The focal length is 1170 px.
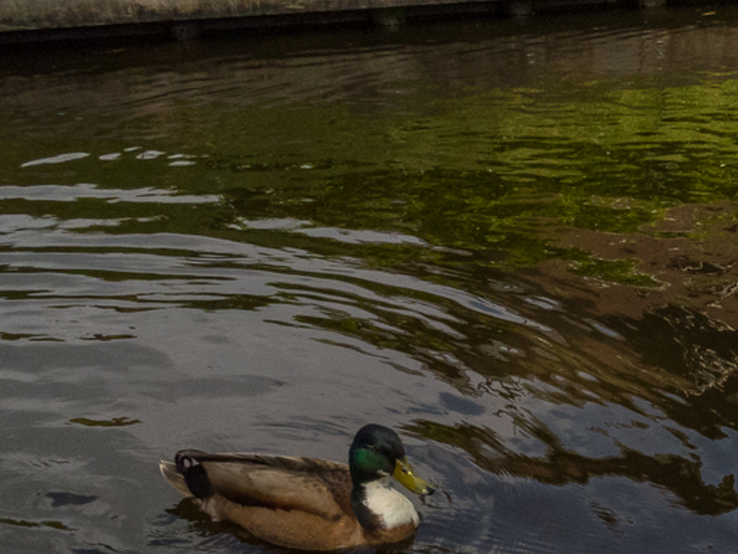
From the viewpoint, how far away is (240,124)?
33.6 feet

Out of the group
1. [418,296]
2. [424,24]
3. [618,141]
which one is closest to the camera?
[418,296]

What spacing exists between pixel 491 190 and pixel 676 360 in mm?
2967

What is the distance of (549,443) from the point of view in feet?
16.2

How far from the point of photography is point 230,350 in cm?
611

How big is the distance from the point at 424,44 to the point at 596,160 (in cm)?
486

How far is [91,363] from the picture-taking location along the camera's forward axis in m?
6.02

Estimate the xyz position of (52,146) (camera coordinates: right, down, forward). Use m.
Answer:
(-2.40, -0.98, 9.79)

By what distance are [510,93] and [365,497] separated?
6.99 m

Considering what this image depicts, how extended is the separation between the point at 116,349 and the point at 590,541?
2868 millimetres

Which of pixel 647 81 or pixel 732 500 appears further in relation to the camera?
pixel 647 81

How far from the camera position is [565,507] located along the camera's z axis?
14.7ft

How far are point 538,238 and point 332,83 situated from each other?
4.91m

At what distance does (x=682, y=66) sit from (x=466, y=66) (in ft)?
7.15

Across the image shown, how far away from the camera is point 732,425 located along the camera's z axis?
490cm

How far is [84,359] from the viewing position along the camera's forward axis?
19.9 feet

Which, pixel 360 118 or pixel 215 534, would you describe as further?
pixel 360 118

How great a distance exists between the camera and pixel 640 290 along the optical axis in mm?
6303

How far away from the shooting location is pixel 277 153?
9356mm

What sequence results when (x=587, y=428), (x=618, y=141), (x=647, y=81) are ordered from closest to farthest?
(x=587, y=428), (x=618, y=141), (x=647, y=81)

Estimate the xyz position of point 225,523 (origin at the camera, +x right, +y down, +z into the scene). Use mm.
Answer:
(-562, 978, 4697)

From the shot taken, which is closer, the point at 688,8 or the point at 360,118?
the point at 360,118

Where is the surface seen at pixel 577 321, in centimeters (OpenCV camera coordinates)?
(107, 22, 599)
